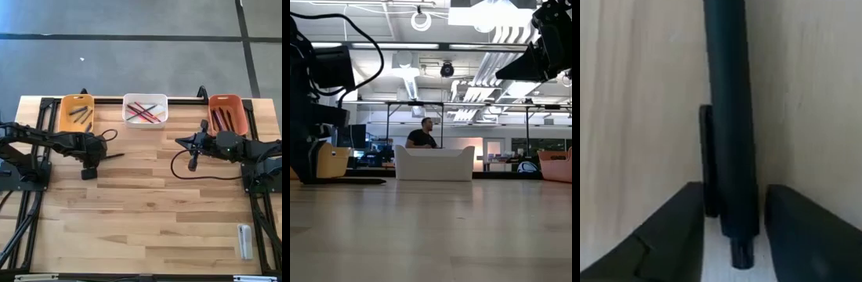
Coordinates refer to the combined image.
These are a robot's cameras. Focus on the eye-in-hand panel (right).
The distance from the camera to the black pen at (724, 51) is 0.092 m.
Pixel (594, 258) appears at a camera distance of 0.113 m.
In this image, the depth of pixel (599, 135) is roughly 0.106 m.
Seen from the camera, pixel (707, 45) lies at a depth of 0.094 m.
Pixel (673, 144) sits 0.104 m from the camera.
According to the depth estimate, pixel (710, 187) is 0.102 m from the camera.
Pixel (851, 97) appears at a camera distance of 0.097 m.
